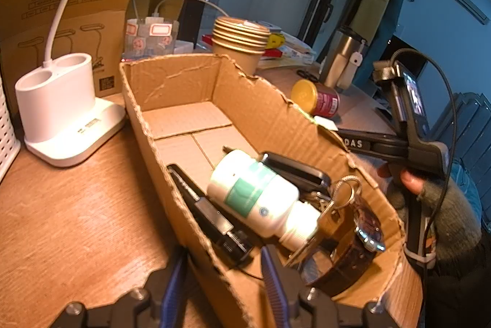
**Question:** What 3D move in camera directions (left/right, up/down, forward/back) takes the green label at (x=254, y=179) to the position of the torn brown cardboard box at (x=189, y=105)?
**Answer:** Left by 2.3 in, then up by 3.9 in, then forward by 4.4 in

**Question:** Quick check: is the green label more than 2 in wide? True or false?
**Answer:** False

